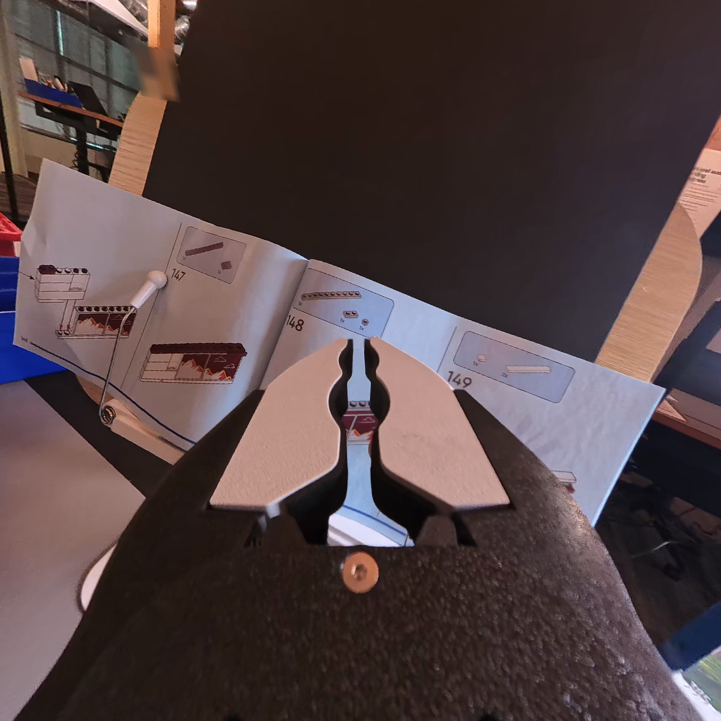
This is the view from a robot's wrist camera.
Need depth of the spot at pixel <40, 51> from the camera. Roughly is fine.
About 394 cm
Need depth of the spot at pixel <191, 165> from the camera. Roughly is fine.
About 19 cm
Need depth of the spot at pixel <557, 317> from the camera. Roughly is fine.
About 15 cm
Need depth of the spot at pixel <246, 16> from the camera. Roughly is fine.
About 17 cm
Need depth of the spot at pixel <183, 384> from the camera. Roughly is fine.
About 18 cm
Need depth of the spot at pixel <460, 214> from the camera. Roughly is fine.
About 15 cm
